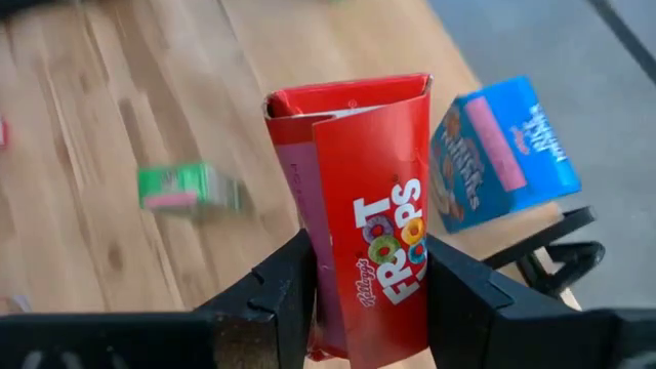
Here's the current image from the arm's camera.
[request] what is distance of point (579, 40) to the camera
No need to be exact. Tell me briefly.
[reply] I'd estimate 145 centimeters.
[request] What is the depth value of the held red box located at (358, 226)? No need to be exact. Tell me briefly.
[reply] About 7 centimeters from the camera.
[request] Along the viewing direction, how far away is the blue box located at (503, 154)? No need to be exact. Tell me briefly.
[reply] Somewhere near 17 centimeters.
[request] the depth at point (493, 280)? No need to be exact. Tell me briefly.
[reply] Roughly 7 centimeters.
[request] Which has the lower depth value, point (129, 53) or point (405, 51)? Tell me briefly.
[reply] Should be point (405, 51).
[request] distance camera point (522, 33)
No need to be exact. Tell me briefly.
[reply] Close to 147 centimeters.
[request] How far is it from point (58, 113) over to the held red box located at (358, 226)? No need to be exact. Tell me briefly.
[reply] It's about 61 centimeters.
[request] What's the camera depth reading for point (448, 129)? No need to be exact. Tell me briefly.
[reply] Approximately 21 centimeters.
